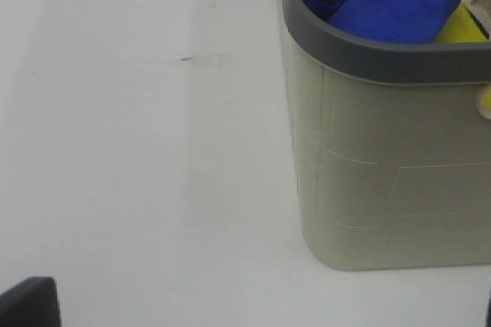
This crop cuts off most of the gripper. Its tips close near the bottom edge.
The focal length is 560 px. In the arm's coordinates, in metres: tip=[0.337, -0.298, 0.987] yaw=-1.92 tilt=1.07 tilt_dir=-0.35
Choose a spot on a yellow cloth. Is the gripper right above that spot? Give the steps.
Yellow cloth: pixel (466, 27)
Going straight down, the gripper lands: below the image
Error right in the image: about 0.179 m
Error up in the image: about 0.356 m
Image right, in the arm's axes = (cos(yaw), sin(yaw)) = (cos(-1.92), sin(-1.92)) = (-0.342, -0.940)
Image up, in the arm's axes = (-sin(yaw), cos(yaw)) = (0.940, -0.342)
Move = error right * image right + error up * image up = 0.179 * (-0.342, -0.940) + 0.356 * (0.940, -0.342) = (0.273, -0.290) m
Target = tip + move = (0.337, -0.298) + (0.273, -0.290) = (0.610, -0.588) m
Distance to move = sqrt(0.273^2 + (-0.290)^2) = 0.398 m
Lined up (within 0.02 m)? 0.398 >= 0.02, so no
